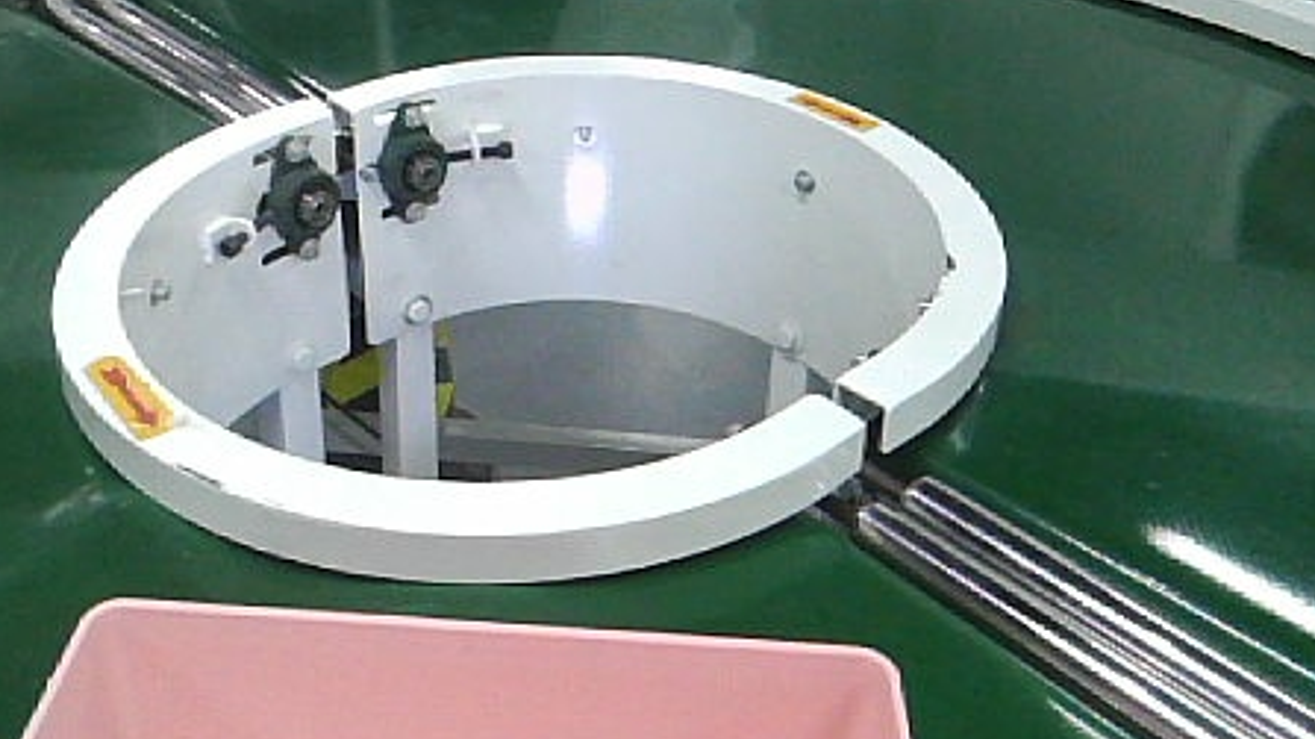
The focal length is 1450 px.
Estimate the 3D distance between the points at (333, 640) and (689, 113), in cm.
72.0
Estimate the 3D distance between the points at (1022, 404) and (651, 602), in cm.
29.7
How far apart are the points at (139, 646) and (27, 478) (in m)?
0.280
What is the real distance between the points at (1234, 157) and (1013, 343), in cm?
37.9
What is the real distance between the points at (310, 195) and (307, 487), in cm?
41.2
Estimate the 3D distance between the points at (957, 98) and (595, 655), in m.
0.838
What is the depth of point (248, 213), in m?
1.112
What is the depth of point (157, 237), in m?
1.015
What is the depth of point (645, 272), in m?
1.315
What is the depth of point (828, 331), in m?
1.205
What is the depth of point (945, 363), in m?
0.850
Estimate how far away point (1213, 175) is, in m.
1.150
